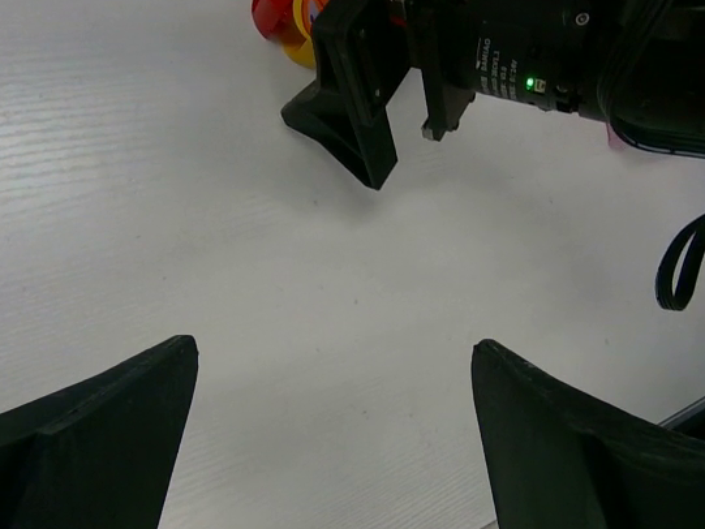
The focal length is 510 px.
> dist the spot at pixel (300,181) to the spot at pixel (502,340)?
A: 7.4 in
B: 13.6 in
A
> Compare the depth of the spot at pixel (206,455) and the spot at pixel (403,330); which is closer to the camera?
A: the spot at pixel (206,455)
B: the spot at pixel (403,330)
A
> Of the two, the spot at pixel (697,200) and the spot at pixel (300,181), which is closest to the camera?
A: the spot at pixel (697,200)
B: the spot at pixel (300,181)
B
